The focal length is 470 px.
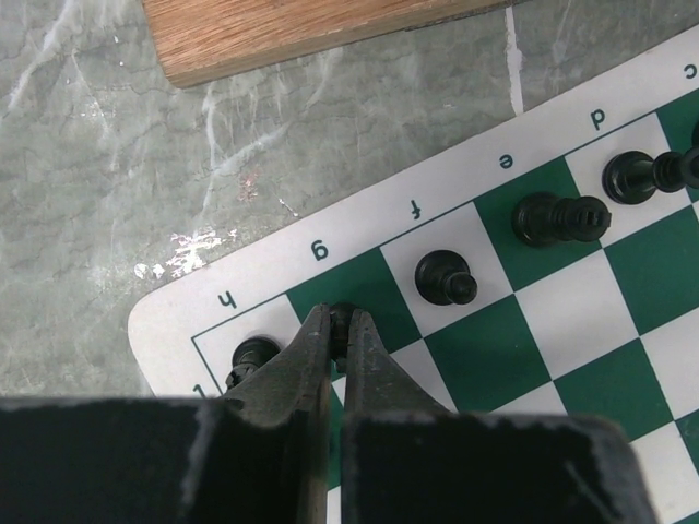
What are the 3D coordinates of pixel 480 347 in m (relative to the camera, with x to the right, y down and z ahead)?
(0.048, 0.031, 0.171)

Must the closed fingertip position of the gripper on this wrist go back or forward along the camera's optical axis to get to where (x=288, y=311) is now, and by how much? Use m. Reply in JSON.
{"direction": "forward", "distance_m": 0.020}

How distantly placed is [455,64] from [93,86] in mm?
125

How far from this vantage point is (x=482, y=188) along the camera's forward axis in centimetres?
16.7

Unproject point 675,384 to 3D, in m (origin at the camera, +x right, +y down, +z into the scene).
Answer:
(0.125, 0.047, 0.174)

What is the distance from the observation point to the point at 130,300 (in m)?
0.169

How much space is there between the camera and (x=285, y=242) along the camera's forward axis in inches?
6.57

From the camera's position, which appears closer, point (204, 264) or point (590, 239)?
point (590, 239)

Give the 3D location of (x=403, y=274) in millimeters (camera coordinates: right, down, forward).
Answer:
(19, 4, 169)

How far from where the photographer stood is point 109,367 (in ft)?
0.562

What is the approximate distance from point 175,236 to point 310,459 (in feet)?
0.388

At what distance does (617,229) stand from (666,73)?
58 millimetres

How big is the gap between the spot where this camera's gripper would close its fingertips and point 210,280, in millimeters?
53

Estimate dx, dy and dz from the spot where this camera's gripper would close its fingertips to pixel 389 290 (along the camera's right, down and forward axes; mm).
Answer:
(15, -8, 20)

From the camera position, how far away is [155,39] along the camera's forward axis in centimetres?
14.8

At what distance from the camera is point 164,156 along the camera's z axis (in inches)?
6.50

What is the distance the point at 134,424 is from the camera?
0.111 ft

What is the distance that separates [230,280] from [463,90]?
0.106 meters

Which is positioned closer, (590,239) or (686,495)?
(590,239)

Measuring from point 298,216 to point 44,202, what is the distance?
0.088 metres

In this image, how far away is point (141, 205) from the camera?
16.7 centimetres

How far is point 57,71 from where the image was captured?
162 millimetres

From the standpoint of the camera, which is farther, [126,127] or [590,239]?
[126,127]

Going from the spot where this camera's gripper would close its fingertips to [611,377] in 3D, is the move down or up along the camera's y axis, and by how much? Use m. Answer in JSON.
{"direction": "down", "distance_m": 0.025}

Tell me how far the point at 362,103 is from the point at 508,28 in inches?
2.27
